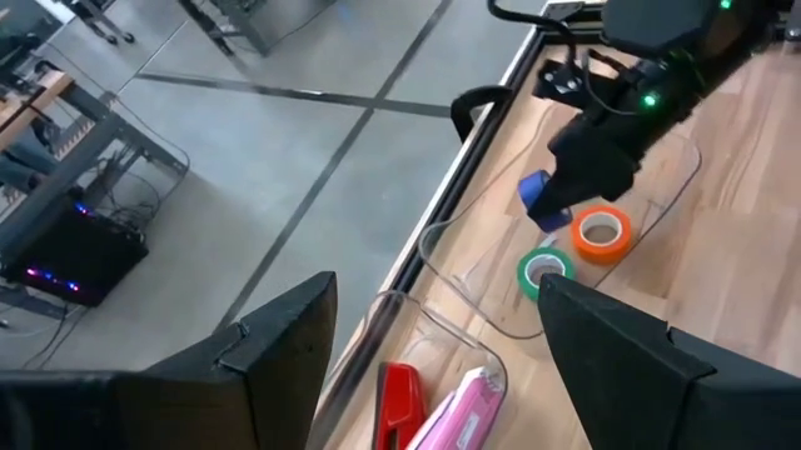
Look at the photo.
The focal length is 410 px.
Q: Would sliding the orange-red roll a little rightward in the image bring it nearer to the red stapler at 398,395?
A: No.
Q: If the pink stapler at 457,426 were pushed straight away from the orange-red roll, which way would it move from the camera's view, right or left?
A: Left.
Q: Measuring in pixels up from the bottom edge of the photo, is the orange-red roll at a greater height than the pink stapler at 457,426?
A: Yes.
